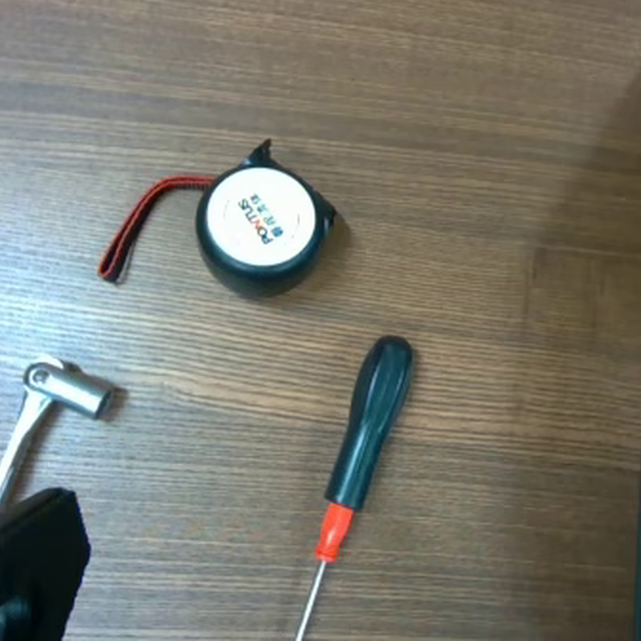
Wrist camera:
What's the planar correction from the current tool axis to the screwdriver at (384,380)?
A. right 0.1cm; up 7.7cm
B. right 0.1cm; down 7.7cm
B
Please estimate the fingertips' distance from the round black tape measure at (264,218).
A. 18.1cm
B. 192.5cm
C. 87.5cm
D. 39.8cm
A
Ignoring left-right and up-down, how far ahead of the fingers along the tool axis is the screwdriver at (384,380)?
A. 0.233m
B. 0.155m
B
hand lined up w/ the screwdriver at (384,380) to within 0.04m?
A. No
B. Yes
A
